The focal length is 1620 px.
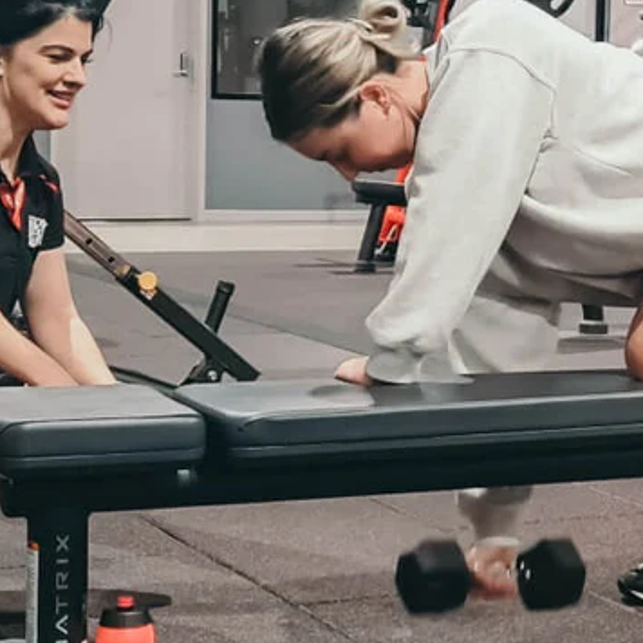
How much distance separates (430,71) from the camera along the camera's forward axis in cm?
212

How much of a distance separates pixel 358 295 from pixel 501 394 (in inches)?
203

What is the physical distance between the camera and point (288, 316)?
20.8 feet

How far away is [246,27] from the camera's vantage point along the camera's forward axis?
981 centimetres

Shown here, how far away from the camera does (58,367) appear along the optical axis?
2.26 meters

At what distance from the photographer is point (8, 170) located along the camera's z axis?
243 centimetres

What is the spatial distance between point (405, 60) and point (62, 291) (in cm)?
76

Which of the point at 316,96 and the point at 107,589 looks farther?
the point at 107,589

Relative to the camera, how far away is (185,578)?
2.83 m

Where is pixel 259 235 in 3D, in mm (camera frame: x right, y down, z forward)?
(-376, -518, 9800)

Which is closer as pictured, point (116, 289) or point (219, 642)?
point (219, 642)

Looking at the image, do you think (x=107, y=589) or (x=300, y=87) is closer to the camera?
(x=300, y=87)

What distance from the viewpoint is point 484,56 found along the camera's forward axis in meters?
2.01

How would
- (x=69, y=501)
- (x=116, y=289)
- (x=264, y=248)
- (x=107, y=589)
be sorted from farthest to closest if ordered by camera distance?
1. (x=264, y=248)
2. (x=116, y=289)
3. (x=107, y=589)
4. (x=69, y=501)

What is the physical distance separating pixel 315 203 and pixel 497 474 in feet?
26.7

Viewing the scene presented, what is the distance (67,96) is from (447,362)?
71 centimetres

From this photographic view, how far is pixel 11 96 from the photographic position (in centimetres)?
238

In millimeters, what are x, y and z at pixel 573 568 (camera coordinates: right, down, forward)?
(328, 319, 2142)

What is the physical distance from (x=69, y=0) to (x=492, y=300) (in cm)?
75

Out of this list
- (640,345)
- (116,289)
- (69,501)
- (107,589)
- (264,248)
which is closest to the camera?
(69,501)

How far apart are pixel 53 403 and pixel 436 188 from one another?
538mm

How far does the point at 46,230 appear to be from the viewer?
2.53 m

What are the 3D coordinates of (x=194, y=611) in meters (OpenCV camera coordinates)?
(-0.20, 0.46, 2.63)
